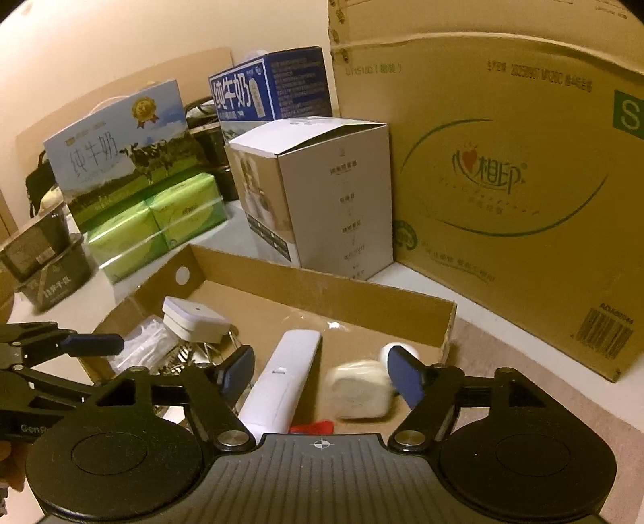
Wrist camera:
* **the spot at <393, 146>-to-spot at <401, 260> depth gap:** 9.1 centimetres
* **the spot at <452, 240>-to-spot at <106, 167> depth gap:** 11.4 centimetres
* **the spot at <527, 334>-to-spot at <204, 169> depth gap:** 28.2 centimetres
